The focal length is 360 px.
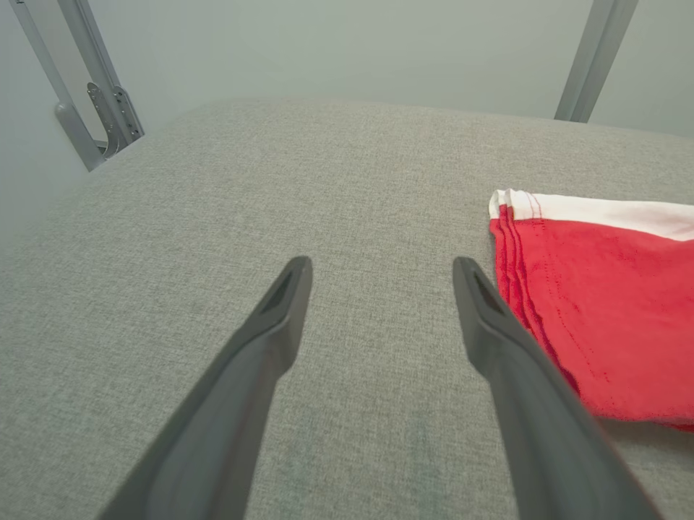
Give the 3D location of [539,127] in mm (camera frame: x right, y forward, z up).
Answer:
(188, 328, 129)

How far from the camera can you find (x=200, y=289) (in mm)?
198

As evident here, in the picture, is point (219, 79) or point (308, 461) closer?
point (308, 461)

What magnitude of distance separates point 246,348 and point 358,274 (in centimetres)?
12.3

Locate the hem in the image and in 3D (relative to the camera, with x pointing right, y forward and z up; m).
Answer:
(668,318), at (0.162, 0.164, -0.030)

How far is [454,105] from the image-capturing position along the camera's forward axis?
0.65 meters

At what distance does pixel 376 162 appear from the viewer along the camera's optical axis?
0.919 ft

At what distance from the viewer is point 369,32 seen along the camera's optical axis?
59.3cm

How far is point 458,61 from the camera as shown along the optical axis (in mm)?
598

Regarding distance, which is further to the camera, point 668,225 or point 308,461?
point 668,225

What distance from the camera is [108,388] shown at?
0.538ft

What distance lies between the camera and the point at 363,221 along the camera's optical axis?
9.01 inches

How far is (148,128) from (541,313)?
88.2 cm

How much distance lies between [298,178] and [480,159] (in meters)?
0.15

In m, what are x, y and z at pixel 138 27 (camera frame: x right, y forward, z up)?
(-0.385, 0.653, 0.431)

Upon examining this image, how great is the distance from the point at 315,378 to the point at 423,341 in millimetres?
53

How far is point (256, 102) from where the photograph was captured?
1.258 ft

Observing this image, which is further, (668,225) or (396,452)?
(668,225)
